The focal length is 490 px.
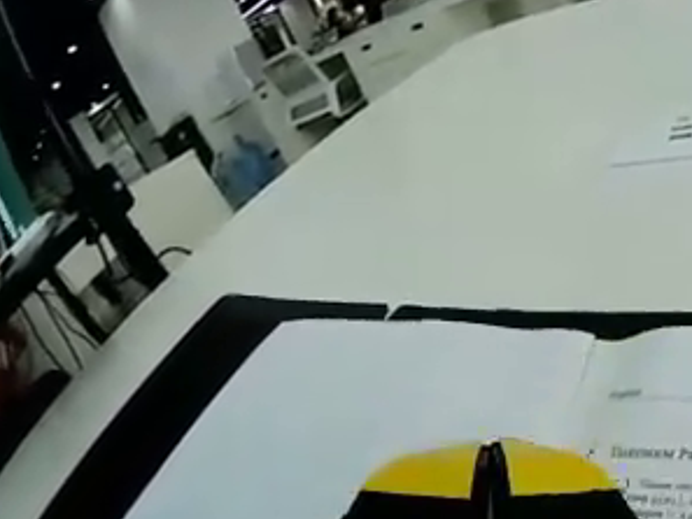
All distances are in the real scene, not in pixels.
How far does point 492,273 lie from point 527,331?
5.3cm

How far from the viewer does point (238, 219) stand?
549 millimetres

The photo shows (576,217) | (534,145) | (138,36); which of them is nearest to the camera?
(576,217)

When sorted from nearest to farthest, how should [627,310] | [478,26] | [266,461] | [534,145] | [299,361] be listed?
1. [627,310]
2. [266,461]
3. [299,361]
4. [534,145]
5. [478,26]

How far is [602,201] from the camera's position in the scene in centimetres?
20.1

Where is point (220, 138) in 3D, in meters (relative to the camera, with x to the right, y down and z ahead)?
(-1.153, -1.035, 4.197)

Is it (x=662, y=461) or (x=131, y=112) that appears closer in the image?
(x=662, y=461)

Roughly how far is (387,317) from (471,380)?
0.246ft

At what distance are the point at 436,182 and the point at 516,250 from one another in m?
0.123

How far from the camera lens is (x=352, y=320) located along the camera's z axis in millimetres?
239

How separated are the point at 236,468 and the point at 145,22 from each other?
460.1cm

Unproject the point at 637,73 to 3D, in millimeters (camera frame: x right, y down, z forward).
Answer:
(213, -143, 304)

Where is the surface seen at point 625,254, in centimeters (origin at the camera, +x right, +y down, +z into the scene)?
(10.5, -0.1, 16.5)

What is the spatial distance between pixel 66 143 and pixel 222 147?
151.42 inches

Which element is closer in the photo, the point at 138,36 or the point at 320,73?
the point at 320,73

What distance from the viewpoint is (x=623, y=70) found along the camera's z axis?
0.324 metres

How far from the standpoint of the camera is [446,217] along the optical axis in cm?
27.3

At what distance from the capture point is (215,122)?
13.575 feet

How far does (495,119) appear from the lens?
371 millimetres

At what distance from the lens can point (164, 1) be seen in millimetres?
3884

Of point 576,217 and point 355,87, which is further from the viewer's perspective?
point 355,87

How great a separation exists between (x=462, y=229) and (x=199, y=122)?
4.323 meters

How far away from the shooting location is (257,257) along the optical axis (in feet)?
1.304
